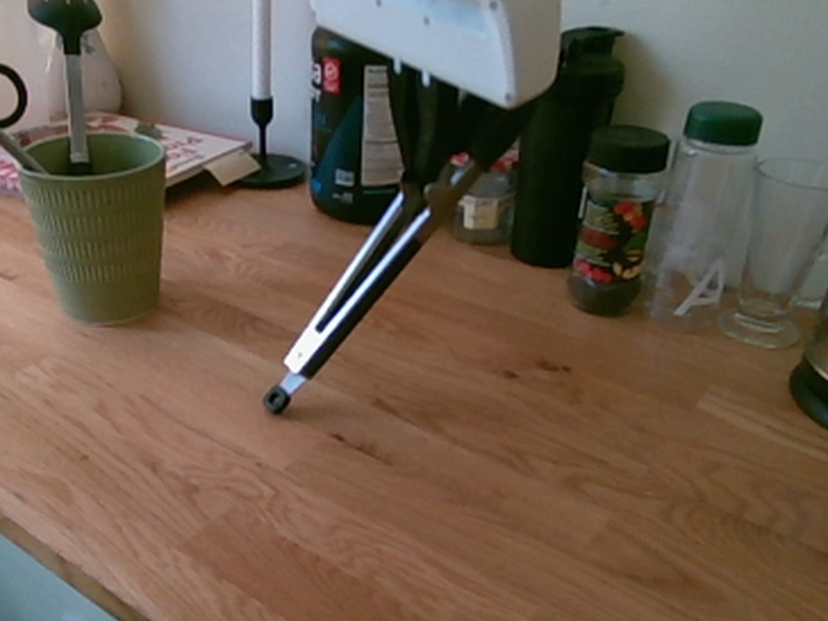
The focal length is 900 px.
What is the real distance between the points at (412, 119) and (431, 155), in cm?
3.0
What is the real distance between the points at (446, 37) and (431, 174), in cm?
11.8
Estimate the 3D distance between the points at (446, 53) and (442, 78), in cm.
1.8
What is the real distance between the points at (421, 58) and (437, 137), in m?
0.066
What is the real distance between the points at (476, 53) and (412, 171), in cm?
12.4
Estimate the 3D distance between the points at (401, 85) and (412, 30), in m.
0.049
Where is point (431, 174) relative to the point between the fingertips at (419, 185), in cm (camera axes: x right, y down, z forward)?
0.6, -0.5, -1.6
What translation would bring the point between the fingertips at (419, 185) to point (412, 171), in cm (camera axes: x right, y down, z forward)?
-0.7, -0.6, -1.8
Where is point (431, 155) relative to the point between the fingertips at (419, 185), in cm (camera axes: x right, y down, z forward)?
0.4, -1.5, -3.1
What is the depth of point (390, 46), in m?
0.605
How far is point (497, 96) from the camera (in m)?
0.546
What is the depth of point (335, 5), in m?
0.633
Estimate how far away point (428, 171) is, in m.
0.654
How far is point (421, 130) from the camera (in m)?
0.627
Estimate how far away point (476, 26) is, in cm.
53.8
